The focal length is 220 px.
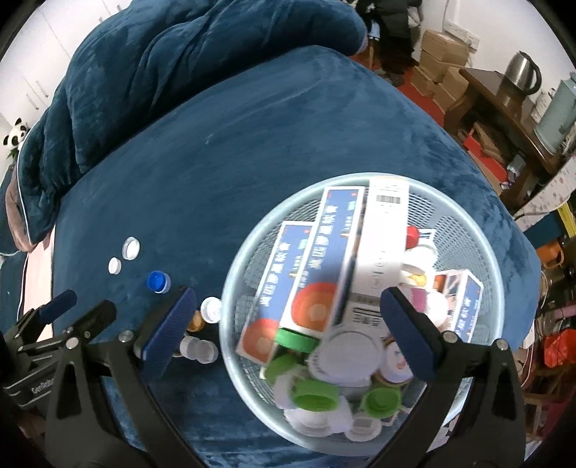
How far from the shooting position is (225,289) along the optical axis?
184 millimetres

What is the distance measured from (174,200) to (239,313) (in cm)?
24.5

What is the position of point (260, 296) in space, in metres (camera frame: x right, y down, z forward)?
(-0.020, 0.055, 0.176)

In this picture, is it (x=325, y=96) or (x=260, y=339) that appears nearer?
(x=260, y=339)

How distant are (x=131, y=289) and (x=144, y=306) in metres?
0.046

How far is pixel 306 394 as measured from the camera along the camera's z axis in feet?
0.356

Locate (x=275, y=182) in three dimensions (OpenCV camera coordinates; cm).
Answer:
(-1.3, -6.5, 30.2)

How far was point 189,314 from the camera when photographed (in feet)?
0.321

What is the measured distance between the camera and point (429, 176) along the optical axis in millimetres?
250

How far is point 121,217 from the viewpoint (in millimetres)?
358

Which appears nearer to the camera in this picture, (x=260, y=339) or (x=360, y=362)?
(x=360, y=362)

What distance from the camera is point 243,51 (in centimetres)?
40.6

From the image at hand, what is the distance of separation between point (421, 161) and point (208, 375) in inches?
15.74

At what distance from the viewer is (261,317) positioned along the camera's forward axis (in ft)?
0.540

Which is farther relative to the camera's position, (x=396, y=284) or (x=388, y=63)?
(x=388, y=63)

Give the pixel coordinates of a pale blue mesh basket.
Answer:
(482, 244)

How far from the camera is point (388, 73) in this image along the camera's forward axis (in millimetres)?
1066

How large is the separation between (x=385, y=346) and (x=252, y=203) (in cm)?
23.5
